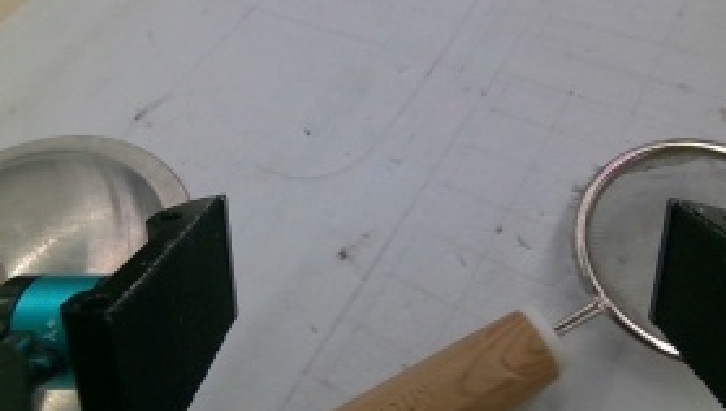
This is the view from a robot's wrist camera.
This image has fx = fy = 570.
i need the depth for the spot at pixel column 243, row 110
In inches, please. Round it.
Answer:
9 inches
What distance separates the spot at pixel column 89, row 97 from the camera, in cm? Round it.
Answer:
26 centimeters
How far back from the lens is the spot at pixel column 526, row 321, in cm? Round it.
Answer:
15 centimeters
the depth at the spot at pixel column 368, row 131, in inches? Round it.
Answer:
9 inches
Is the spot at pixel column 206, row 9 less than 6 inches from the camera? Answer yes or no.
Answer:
No
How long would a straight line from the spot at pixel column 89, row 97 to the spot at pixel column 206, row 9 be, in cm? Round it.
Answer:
7 centimeters
